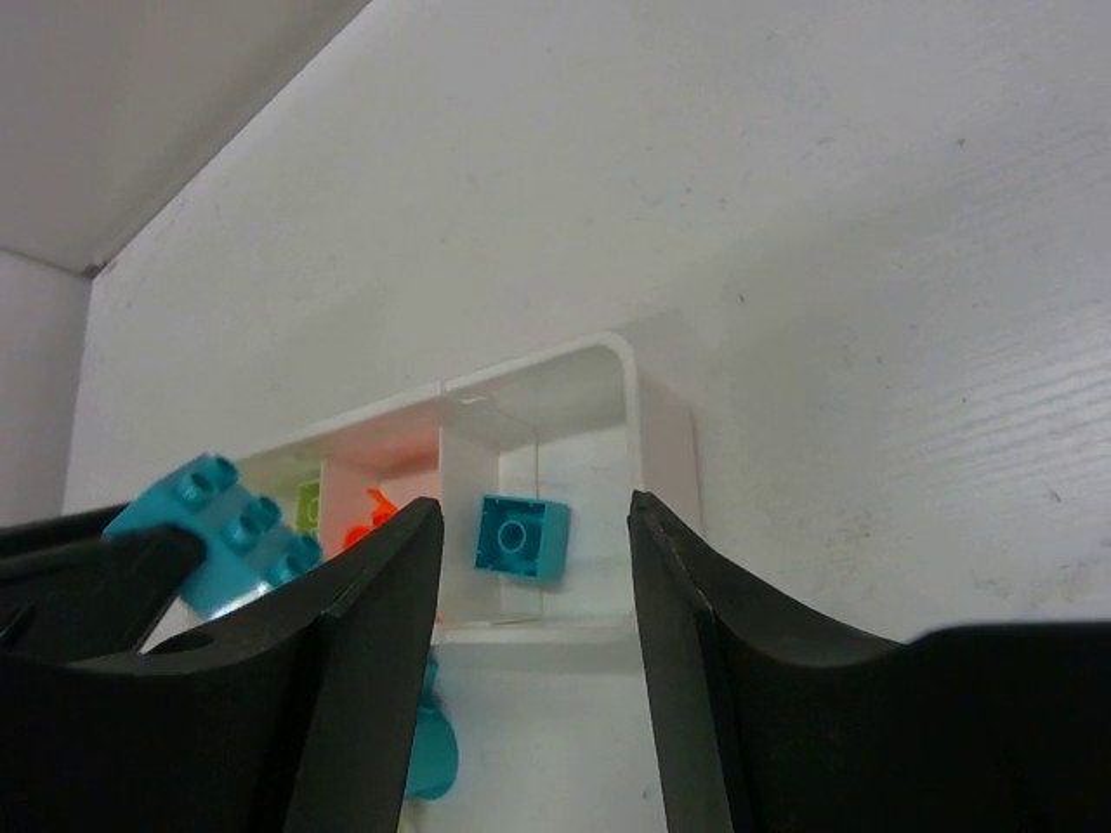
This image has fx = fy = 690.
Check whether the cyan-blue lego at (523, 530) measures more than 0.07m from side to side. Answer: nope
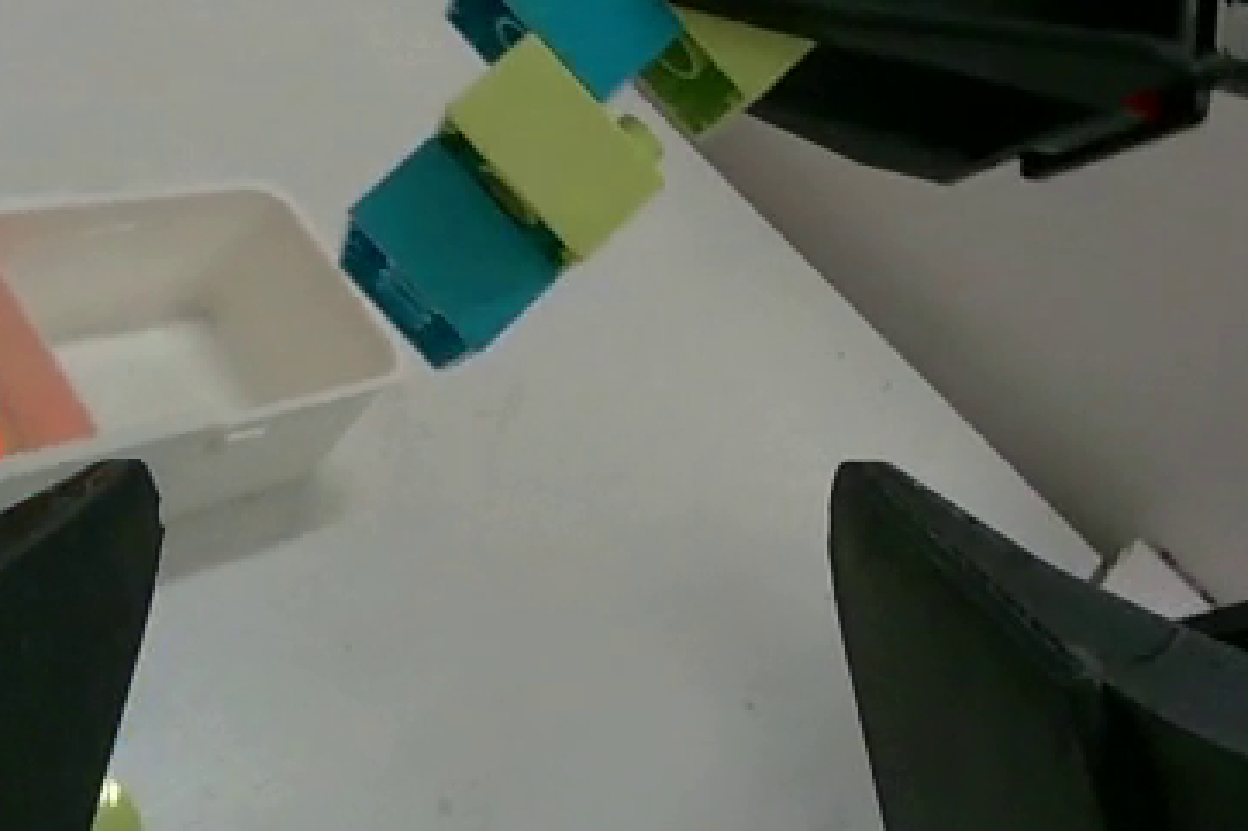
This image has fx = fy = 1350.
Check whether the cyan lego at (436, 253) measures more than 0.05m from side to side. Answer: nope
